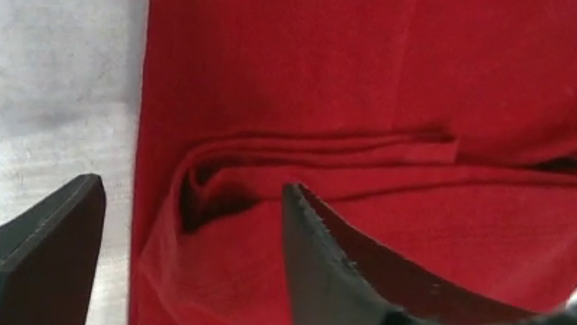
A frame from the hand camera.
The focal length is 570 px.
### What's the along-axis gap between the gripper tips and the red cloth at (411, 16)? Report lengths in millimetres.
66 millimetres

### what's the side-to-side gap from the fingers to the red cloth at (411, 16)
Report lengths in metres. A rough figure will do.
Right 0.07 metres

